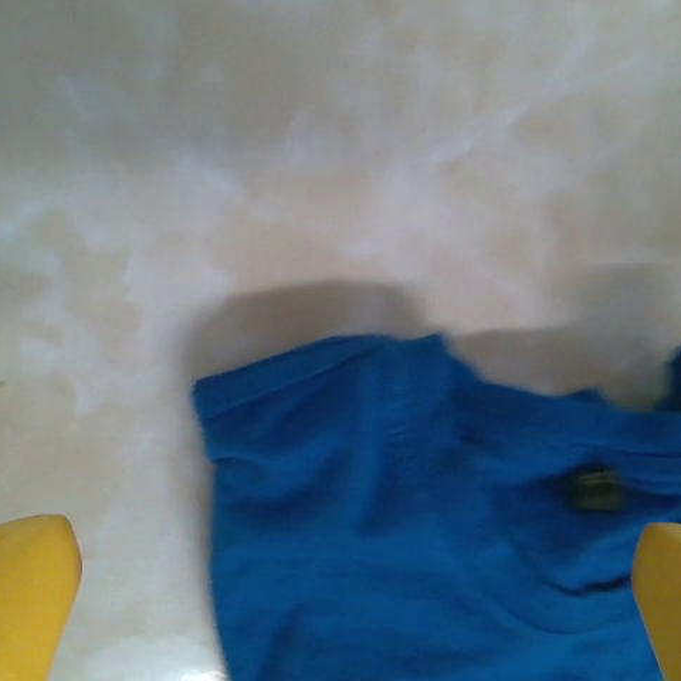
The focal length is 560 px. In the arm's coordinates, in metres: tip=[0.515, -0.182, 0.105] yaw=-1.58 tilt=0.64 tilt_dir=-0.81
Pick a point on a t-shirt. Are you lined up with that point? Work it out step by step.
T-shirt: at (427, 521)
Going straight down, the gripper lands at: (244, 468)
Gap right in the image ≈ 0.048 m
Gap up in the image ≈ -0.017 m
Image right, in the arm's axes = (cos(yaw), sin(yaw)) = (cos(-1.58), sin(-1.58)) = (-0.009, -1.000)
Image up, in the arm's axes = (-sin(yaw), cos(yaw)) = (1.000, -0.009)
Move = gap right × image right + gap up × image up = 0.048 × (-0.009, -1.000) + (-0.017) × (1.000, -0.009) = (-0.017, -0.048) m
Target = tip + move = (0.515, -0.182) + (-0.017, -0.048) = (0.498, -0.230) m
Length of the move = √((-0.017)² + (-0.048)²) = 0.051 m
Lined up (within 0.02 m)? 0.051 ≥ 0.02, so no
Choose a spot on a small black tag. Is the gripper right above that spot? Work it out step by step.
Small black tag: at (595, 488)
Going straight down, the gripper lands at: (244, 468)
Gap right in the image ≈ 0.114 m
Gap up in the image ≈ -0.015 m
Image right, in the arm's axes = (cos(yaw), sin(yaw)) = (cos(-1.58), sin(-1.58)) = (-0.009, -1.000)
Image up, in the arm's axes = (-sin(yaw), cos(yaw)) = (1.000, -0.009)
Move = gap right × image right + gap up × image up = 0.114 × (-0.009, -1.000) + (-0.015) × (1.000, -0.009) = (-0.016, -0.114) m
Target = tip + move = (0.515, -0.182) + (-0.016, -0.114) = (0.499, -0.296) m
Length of the move = √((-0.016)² + (-0.114)²) = 0.115 m
Lined up (within 0.02 m)? 0.115 ≥ 0.02, so no
